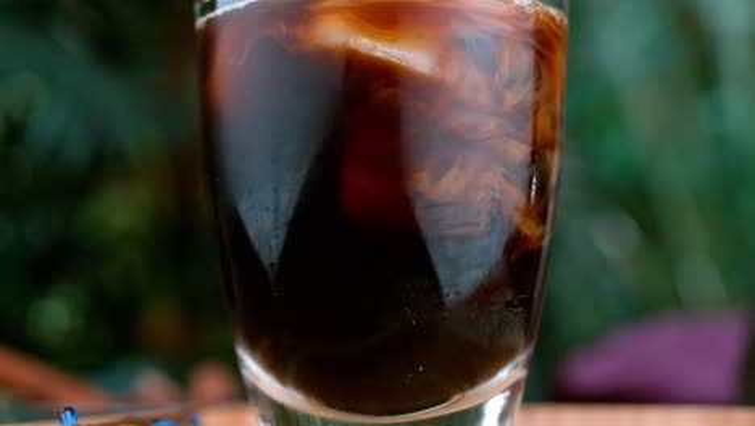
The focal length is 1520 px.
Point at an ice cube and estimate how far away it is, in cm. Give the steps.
Position in the image: (375, 41)
Endpoints: (305, 26), (439, 55)
Size in pixels = √((439 − 305)² + (55 − 26)²) = 137 px
Actual size ≈ 2.9 cm
Distance = focal length × actual size / size in pixels = 1520 × 2.9 / 137 = 32.2 cm
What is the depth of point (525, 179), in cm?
33.7
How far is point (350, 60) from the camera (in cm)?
32.3
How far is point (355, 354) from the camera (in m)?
0.322
